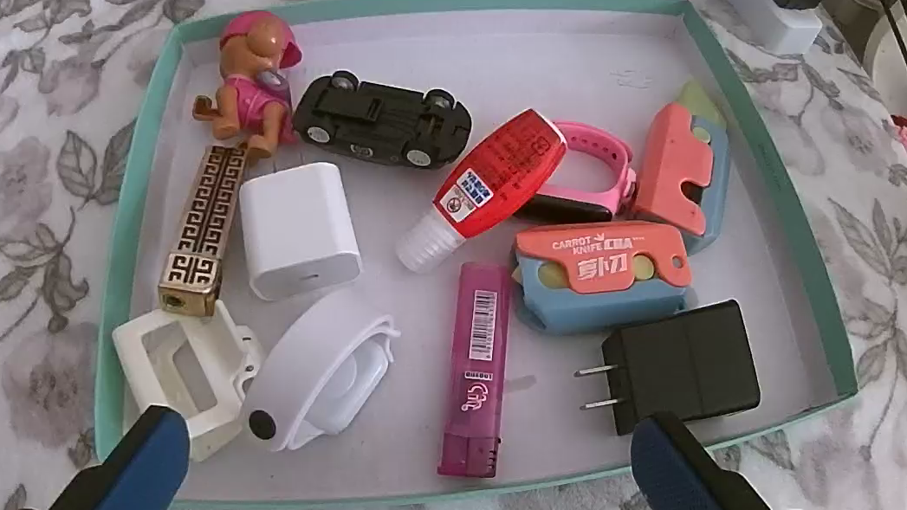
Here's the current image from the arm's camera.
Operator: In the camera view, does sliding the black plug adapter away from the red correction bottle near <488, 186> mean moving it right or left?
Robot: Right
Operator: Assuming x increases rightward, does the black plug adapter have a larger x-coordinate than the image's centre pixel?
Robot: Yes
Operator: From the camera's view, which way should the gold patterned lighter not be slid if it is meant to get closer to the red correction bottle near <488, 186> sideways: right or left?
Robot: Left
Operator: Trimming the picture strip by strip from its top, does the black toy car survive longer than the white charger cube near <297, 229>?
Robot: No
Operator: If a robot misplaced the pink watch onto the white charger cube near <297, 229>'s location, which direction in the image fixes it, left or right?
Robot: Right
